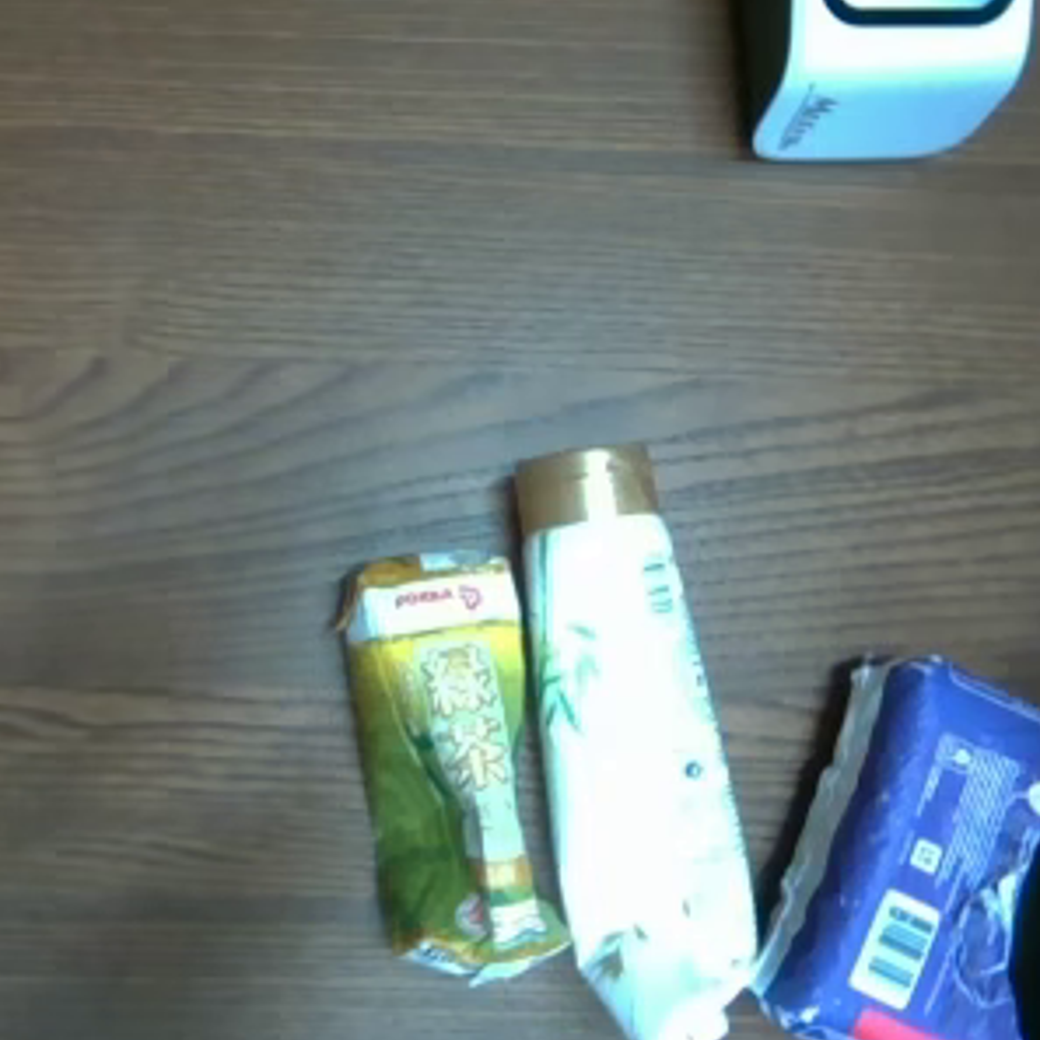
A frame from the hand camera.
The camera is separated from the green packet located at (435, 625) by 37.1 cm.
A ruler laid along the green packet located at (435, 625) would read about 13.5 cm.
